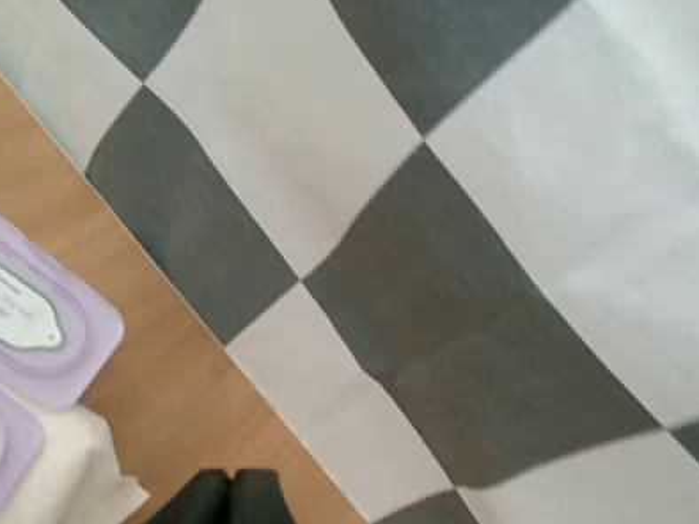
the point at (39,453) observed depth: 29 centimetres
sensor-to-point at (694,98) distance: 25 centimetres
depth separation the point at (80,414) to the point at (261,302): 12 centimetres
viewer distance to the point at (369,292): 38 centimetres
measured depth of the point at (116,434): 39 centimetres
the point at (116,434) ↔ the point at (261,302) distance: 12 centimetres
depth to the point at (243,205): 42 centimetres
